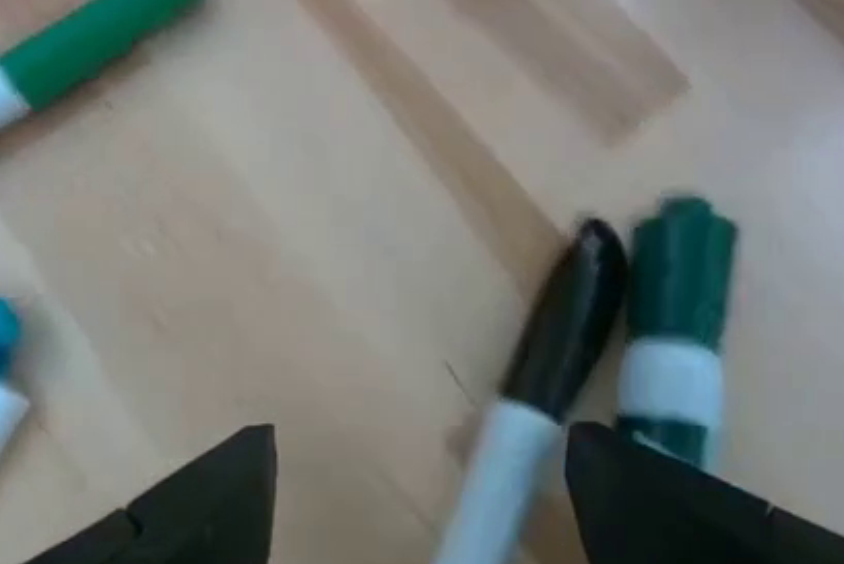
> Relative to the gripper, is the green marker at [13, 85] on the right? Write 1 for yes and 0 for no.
0
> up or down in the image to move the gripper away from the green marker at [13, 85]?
Down
